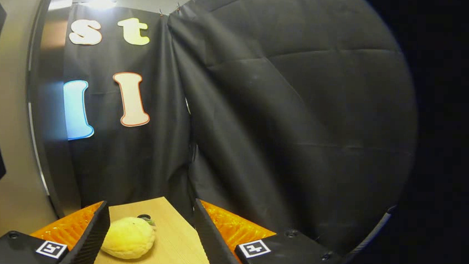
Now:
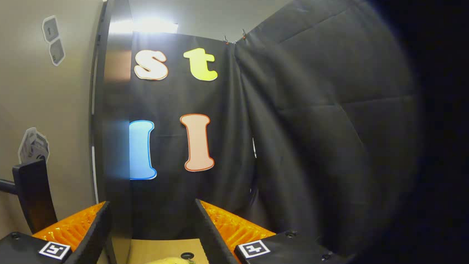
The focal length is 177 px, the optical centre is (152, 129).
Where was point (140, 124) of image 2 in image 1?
[74, 84]
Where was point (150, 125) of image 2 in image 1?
[84, 84]
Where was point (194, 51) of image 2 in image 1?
[128, 20]
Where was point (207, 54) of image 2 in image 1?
[141, 22]
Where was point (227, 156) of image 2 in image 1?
[162, 111]
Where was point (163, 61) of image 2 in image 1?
[98, 28]
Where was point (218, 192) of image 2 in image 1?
[158, 148]
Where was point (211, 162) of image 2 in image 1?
[146, 117]
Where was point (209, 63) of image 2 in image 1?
[141, 30]
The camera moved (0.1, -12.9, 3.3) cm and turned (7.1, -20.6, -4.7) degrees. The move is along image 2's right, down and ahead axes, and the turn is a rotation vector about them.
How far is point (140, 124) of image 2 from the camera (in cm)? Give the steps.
In image 1: (74, 84)
Lens distortion: too large to triangulate
Depth ~ 79.4 cm
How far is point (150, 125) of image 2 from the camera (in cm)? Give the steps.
In image 1: (84, 84)
Lens distortion: too large to triangulate
Depth ~ 80.1 cm
